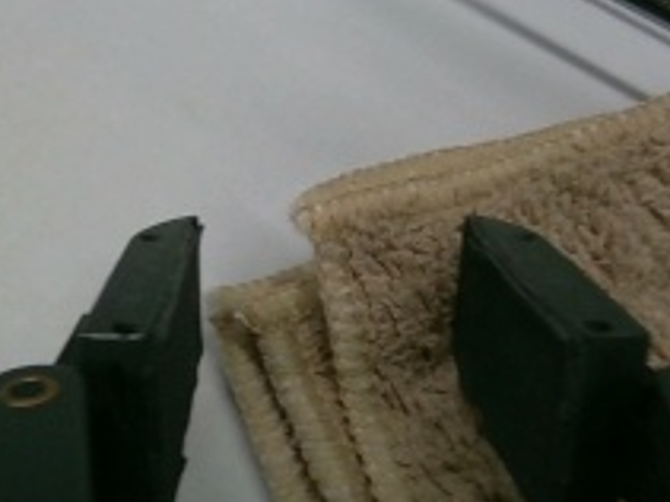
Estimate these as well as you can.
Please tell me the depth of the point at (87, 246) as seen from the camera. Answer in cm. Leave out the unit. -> 12
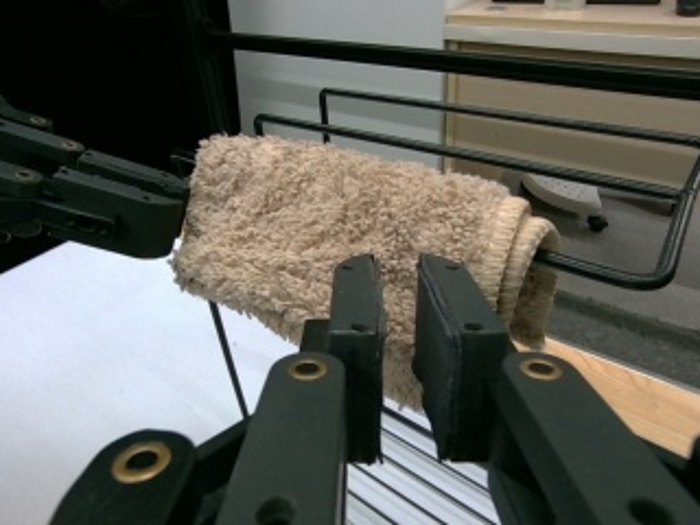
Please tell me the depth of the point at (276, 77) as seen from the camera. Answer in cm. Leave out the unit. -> 173
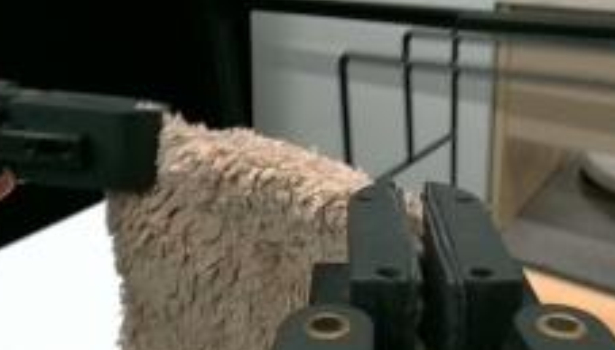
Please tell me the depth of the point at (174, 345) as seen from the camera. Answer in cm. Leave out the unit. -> 19
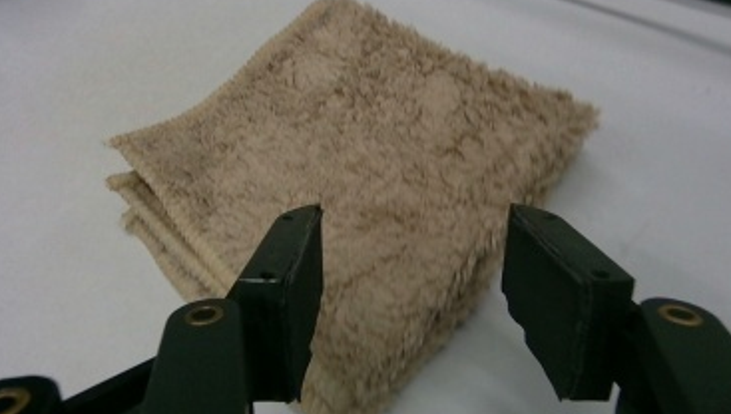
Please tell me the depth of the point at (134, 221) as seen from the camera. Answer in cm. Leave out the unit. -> 17
